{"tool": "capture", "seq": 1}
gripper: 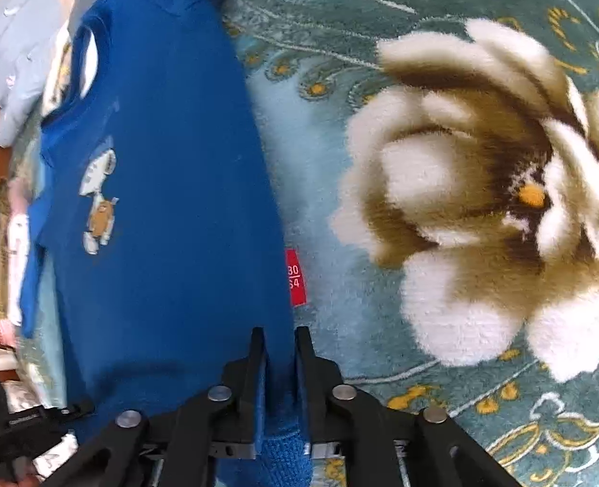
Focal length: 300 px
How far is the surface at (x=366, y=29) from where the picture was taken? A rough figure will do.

Close to 123 millimeters.

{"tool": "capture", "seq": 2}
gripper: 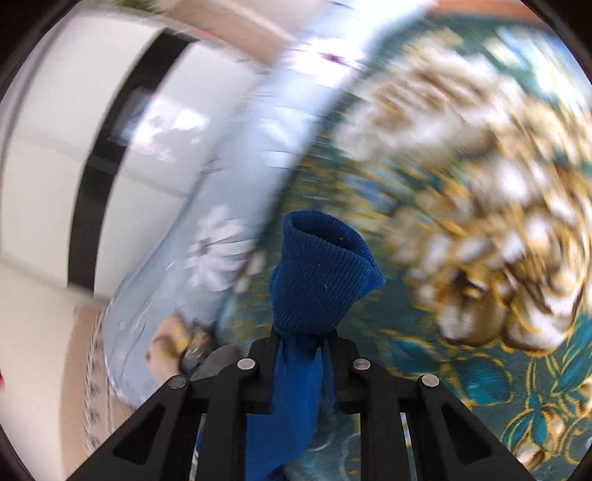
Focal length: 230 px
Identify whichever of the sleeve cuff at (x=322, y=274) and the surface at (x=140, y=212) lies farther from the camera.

It's the surface at (x=140, y=212).

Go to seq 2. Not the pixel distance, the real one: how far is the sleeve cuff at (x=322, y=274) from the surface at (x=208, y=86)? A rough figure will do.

They're about 1591 millimeters apart.

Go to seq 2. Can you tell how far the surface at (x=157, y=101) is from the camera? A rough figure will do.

The surface at (x=157, y=101) sits about 949 millimeters away.

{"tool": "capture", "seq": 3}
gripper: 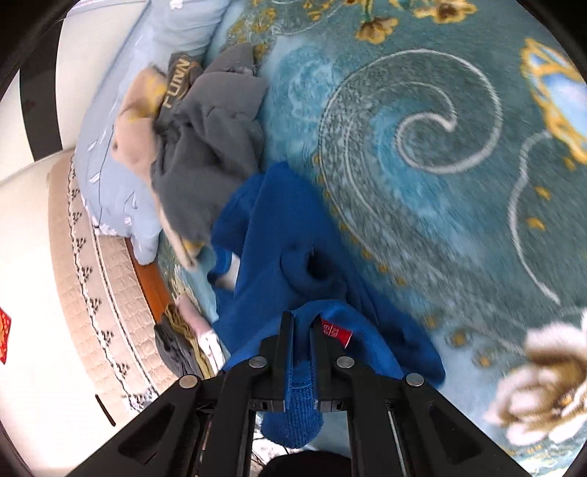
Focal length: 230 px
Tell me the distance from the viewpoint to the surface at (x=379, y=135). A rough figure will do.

That's 126 millimeters.

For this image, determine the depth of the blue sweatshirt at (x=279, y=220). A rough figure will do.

183 millimeters.

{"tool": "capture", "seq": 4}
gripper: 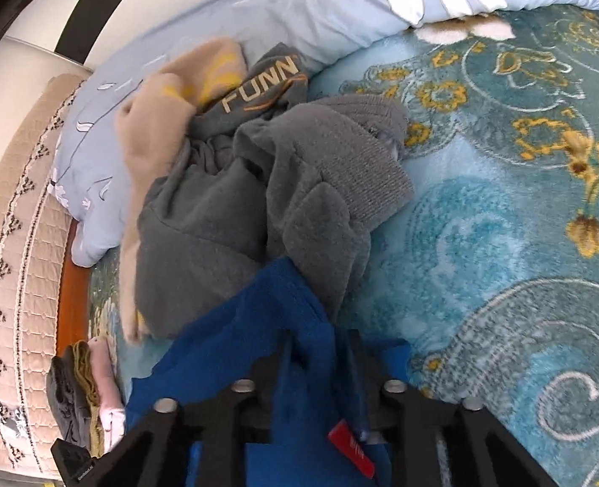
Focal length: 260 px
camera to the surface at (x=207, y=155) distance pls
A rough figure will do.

228 millimeters.

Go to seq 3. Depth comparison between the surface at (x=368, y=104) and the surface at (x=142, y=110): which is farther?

The surface at (x=142, y=110) is the farther one.

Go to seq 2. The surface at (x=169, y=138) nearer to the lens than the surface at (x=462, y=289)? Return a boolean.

False

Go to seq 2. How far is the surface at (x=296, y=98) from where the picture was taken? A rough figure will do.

About 331 millimeters from the camera.

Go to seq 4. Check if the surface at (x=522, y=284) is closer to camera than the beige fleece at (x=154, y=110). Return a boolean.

True

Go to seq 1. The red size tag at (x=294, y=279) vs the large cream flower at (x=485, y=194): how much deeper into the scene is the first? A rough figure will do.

About 39 millimeters further away.

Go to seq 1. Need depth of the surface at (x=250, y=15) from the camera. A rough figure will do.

About 161 millimeters.

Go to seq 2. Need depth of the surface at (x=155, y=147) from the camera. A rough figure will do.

I'd estimate 1104 millimeters.

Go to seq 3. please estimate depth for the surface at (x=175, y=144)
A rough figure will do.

Around 247 millimeters.

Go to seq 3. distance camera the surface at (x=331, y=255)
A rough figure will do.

It's about 162 millimeters away.

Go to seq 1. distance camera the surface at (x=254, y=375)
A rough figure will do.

Roughly 85 millimeters from the viewpoint.

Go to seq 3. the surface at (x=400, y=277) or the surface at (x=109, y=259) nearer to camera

The surface at (x=400, y=277) is closest.

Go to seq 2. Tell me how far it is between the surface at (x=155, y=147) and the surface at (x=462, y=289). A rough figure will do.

About 1611 millimeters apart.

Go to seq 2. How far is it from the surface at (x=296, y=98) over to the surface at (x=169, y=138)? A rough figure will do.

Around 1246 millimeters.

